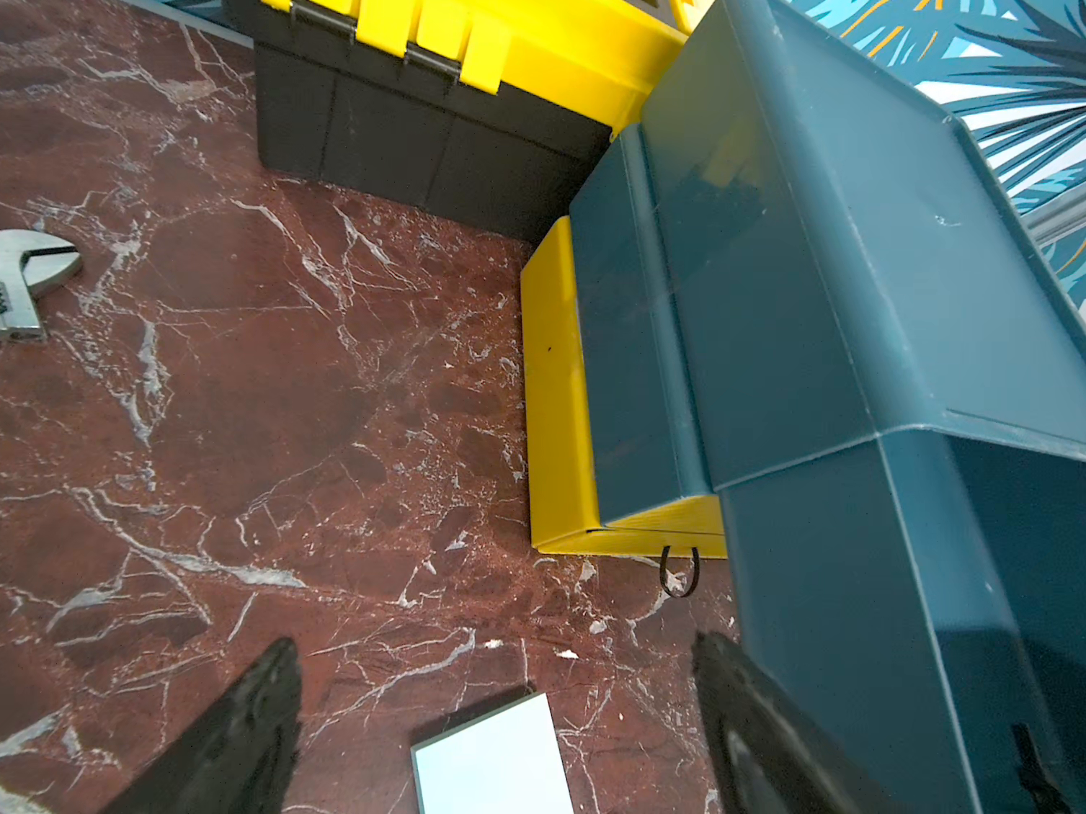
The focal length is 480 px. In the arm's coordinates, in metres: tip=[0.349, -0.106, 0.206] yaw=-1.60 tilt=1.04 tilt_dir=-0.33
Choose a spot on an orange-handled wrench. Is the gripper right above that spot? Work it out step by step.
Orange-handled wrench: pixel (21, 263)
Spot straight below the gripper: (331, 659)
Error right in the picture ≈ -0.181 m
Error up in the picture ≈ 0.167 m
Picture right, in the arm's axes = (cos(yaw), sin(yaw)) = (cos(-1.60), sin(-1.60)) = (-0.029, -1.000)
Picture up, in the arm's axes = (-sin(yaw), cos(yaw)) = (1.000, -0.029)
Move = error right × picture right + error up × picture up = -0.181 × (-0.029, -1.000) + 0.167 × (1.000, -0.029) = (0.172, 0.176) m
New position = tip + move = (0.349, -0.106) + (0.172, 0.176) = (0.521, 0.070) m
Length of the move = √(0.172² + 0.176²) = 0.246 m
Lined up (within 0.02 m)? 0.246 ≥ 0.02, so no
